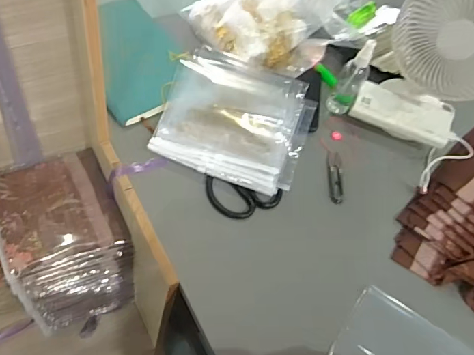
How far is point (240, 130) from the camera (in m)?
0.66
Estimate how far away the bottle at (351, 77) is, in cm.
68.1
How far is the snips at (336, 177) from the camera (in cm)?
66.4
